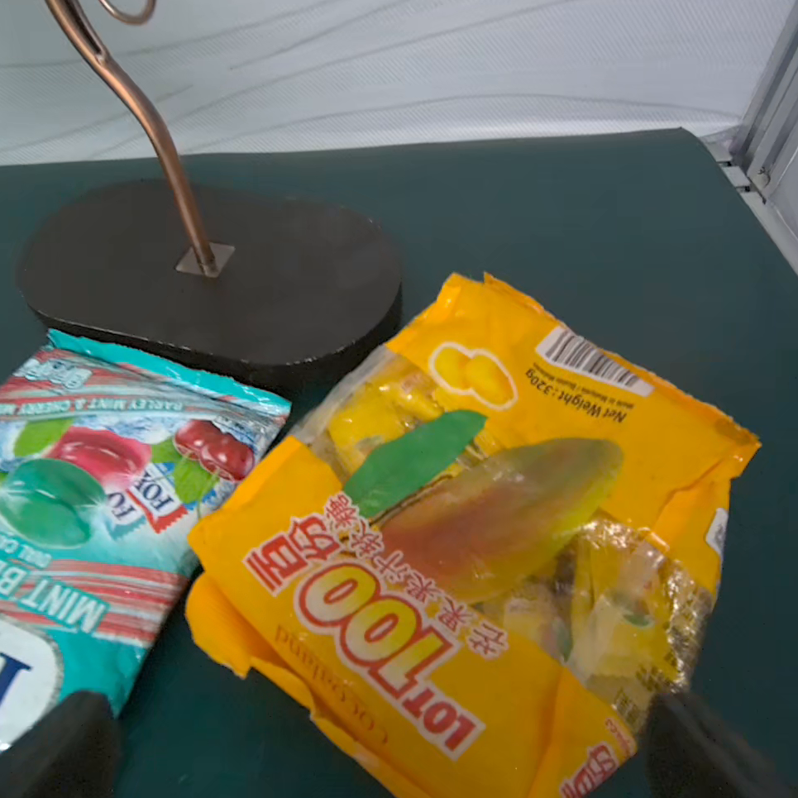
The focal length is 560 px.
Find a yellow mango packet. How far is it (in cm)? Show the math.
Position in the image: (465, 554)
Edge pixels: (332, 741), (635, 366)
Size in pixels = sqrt((635 - 332)^2 + (741 - 366)^2) = 482 px
True size ≈ 16.3 cm
Distance from the camera = focal length * true size / size in pixels = 560 * 16.3 / 482 = 18.9 cm
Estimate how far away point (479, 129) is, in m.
0.42
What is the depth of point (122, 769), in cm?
18.8
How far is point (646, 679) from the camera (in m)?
0.16
